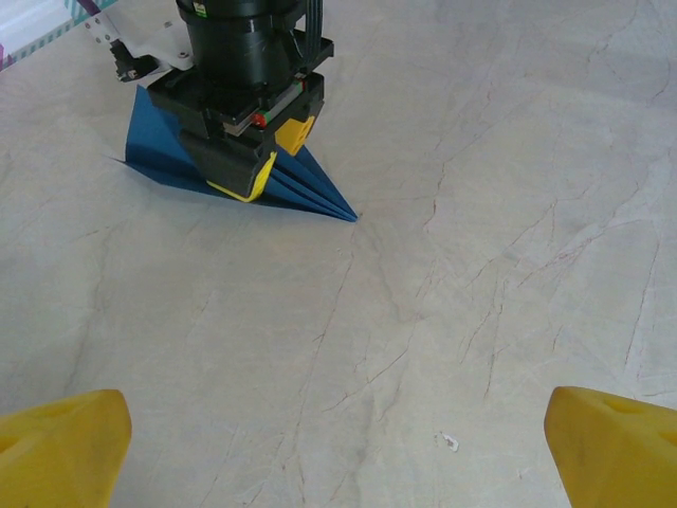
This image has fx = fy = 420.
> I'd like to know the distance between the spot at (x=472, y=277) and the spot at (x=527, y=492). In centimetres, please. Roughly is fine. Tell me briefly.
Roughly 12 centimetres in a straight line.
> For this image, determine the depth of the spot at (x=506, y=48). In centimetres, please. Roughly is fine. Tell me briefly.
Close to 41 centimetres.
> What's the straight distance from the spot at (x=434, y=102) over to the spot at (x=506, y=48)? In centimetres, please. Roughly is fine. Tell me briefly.
About 11 centimetres apart.
> The spot at (x=472, y=277) is how far from the camera? In centimetres, please. Roughly is fine. Tell me briefly.
Maybe 27 centimetres.
> Depth of the spot at (x=487, y=283) from the viewer? In centimetres, please. Roughly is fine. Answer in a sentence.
I'd estimate 27 centimetres.
> Say which is more distant from the camera: the spot at (x=527, y=492) or the spot at (x=564, y=346). Answer in a sentence.
That's the spot at (x=564, y=346).
> Say the depth of the spot at (x=434, y=102). In centimetres, please. Roughly is fine. Tell me briefly.
Approximately 37 centimetres.
> Say whether the spot at (x=130, y=62) is located less than 50 centimetres from the camera that shot this.
yes
